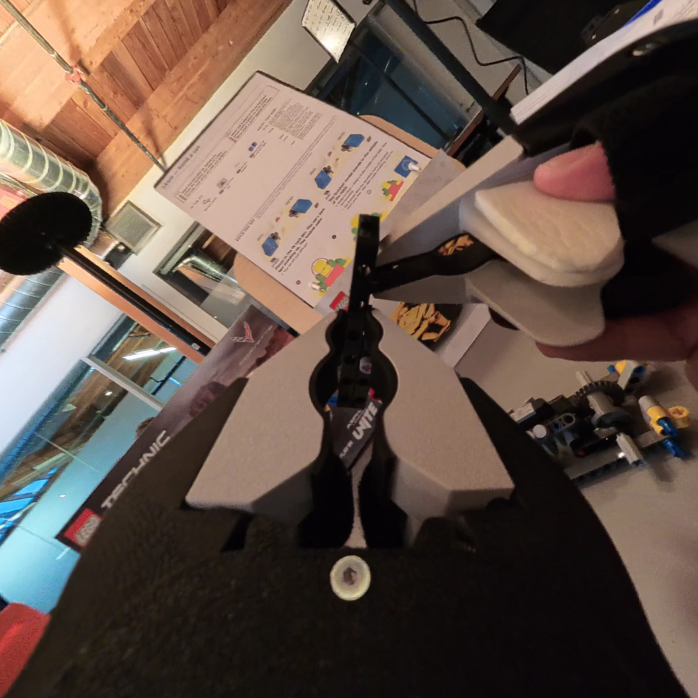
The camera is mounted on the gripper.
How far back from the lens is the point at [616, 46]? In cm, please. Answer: 41.3 cm
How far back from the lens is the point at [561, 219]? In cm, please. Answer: 9.0 cm
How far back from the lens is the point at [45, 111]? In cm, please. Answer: 228.3 cm
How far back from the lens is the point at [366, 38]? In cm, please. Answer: 383.1 cm
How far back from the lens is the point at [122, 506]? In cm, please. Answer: 6.4 cm
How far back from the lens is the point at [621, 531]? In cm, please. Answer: 16.6 cm
